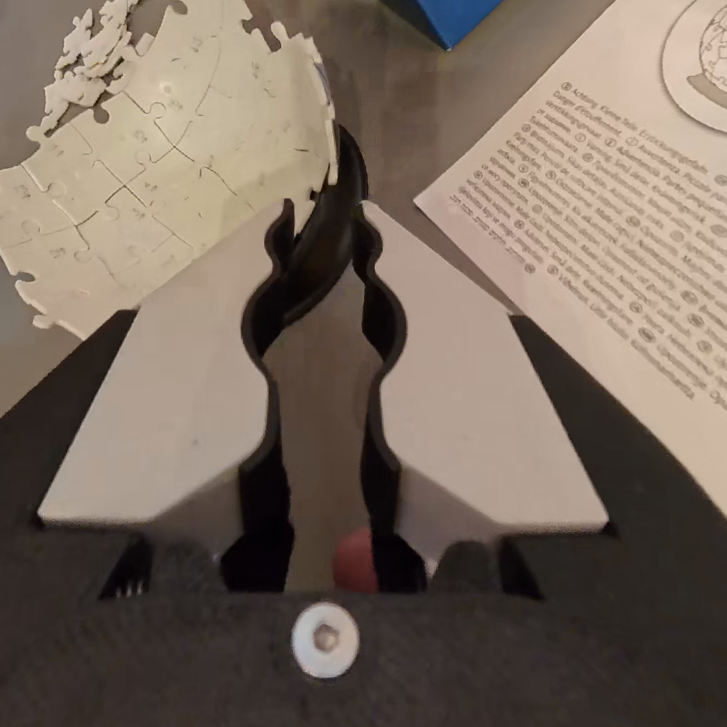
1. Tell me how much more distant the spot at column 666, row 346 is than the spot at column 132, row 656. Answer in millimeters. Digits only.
79
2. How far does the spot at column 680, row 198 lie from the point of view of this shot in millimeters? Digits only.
134
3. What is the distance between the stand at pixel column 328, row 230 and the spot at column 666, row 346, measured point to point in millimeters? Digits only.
96
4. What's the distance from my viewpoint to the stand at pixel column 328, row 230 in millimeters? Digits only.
170
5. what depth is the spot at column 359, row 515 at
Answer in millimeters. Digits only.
161
